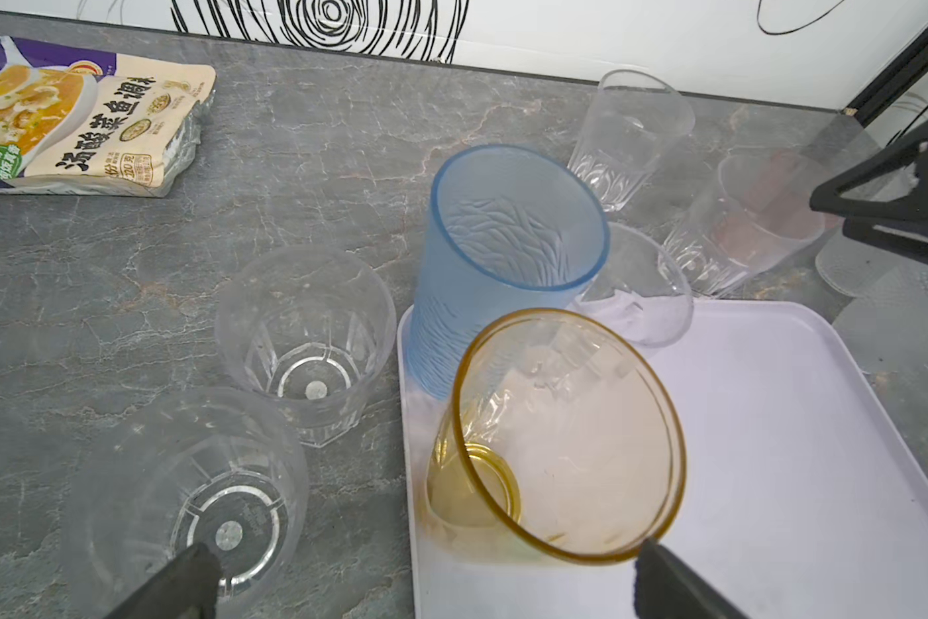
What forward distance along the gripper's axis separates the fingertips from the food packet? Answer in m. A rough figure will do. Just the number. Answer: 0.29
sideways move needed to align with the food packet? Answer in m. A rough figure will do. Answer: 0.31 left
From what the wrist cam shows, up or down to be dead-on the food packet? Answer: up
